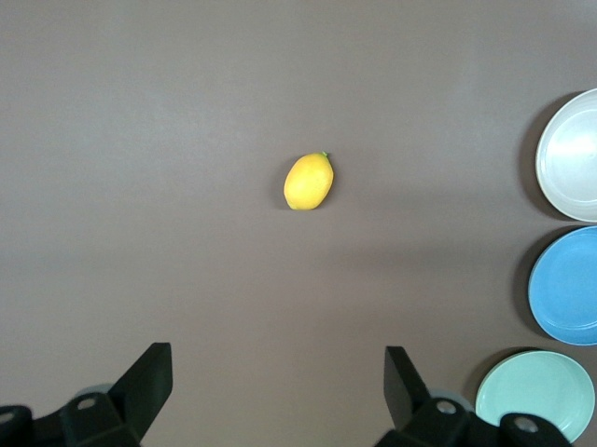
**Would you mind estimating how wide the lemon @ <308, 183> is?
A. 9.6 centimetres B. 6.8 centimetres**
B

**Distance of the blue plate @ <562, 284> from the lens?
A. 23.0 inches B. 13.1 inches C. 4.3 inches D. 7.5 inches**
A

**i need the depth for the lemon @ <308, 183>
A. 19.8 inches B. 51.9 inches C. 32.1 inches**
A

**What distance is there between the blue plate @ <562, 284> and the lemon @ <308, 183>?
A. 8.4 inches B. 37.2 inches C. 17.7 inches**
C

